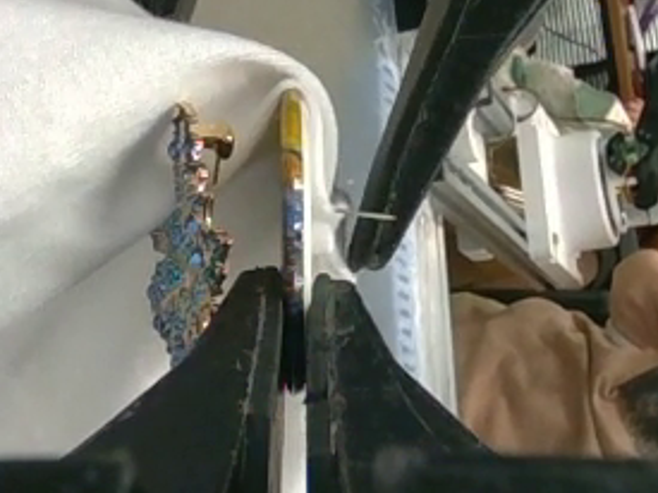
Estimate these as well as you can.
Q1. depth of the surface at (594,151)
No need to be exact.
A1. 934 mm

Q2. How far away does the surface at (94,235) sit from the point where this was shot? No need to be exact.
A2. 133 mm

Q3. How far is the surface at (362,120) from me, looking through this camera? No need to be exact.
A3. 641 mm

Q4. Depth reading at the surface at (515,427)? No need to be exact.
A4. 988 mm

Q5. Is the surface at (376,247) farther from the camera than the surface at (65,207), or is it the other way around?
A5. the surface at (376,247)

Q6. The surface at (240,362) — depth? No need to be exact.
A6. 103 mm

